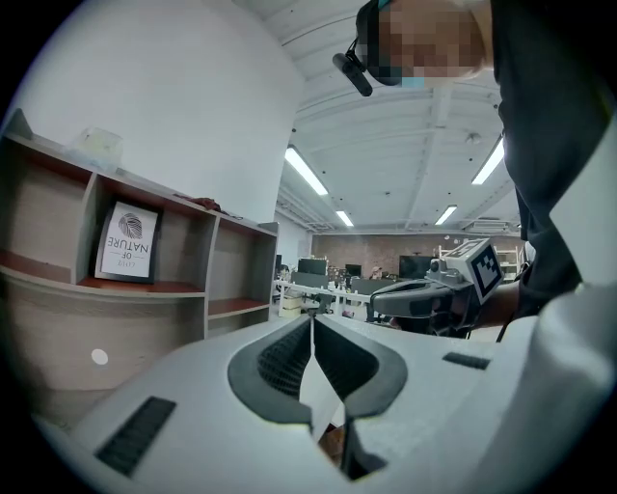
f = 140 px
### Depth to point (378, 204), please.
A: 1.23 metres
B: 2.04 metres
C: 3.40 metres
C

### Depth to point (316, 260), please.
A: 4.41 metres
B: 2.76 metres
B

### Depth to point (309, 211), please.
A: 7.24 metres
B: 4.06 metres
B

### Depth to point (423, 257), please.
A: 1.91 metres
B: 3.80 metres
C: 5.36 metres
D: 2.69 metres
B

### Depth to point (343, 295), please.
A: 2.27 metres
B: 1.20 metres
A

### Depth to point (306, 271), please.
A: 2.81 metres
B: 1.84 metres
A

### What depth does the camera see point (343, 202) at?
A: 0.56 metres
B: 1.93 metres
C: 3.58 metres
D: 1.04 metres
C

